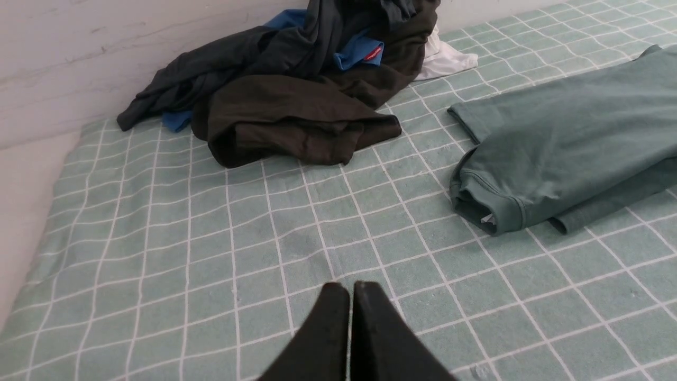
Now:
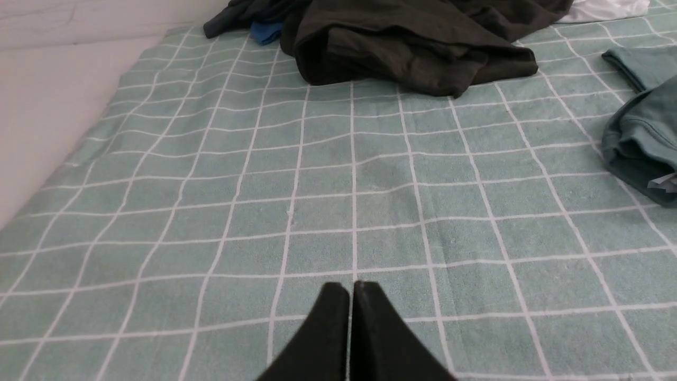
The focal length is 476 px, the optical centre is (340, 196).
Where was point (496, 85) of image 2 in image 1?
[373, 149]
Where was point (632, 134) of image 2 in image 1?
[466, 185]
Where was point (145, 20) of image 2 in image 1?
[57, 120]
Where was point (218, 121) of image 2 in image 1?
[155, 217]
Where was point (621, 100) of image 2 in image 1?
[462, 150]
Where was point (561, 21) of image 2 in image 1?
[417, 79]
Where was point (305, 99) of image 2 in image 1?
[226, 184]
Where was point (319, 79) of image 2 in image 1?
[233, 163]
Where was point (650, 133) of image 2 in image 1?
[478, 181]
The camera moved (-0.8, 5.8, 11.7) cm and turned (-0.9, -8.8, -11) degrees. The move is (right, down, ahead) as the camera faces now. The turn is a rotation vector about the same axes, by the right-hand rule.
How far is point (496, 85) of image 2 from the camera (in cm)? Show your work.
Match in image 1: (373, 149)
Lens distortion: small
With the camera's turn undone = (373, 149) rotated by (0.9, 8.8, 11) degrees = (457, 155)
Parallax in y = 155 - 85 = 70 px
Pixels from centre = 155 - 196 = -41 px
Depth = (focal length · move down - pixels from centre · move ahead) / parallax = (476 · 5.8 - (-41) · 11.7) / 70 = (2760.8 - (-479.7)) / 70 = 3240.5 / 70 = 46.3 cm
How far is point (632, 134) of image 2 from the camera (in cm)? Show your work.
Match in image 1: (466, 185)
Lens distortion: small
With the camera's turn undone = (466, 185) rotated by (0.9, 8.8, 11) degrees = (548, 210)
Parallax in x = 548 - 632 = -84 px
Pixels from centre = 548 - 340 = 208 px
Depth = (focal length · move right - pixels from centre · move ahead) / parallax = (476 · (-0.8) - 208 · 11.7) / (-84) = (-380.8 - 2433.6) / (-84) = -2814.4 / (-84) = 33.5 cm
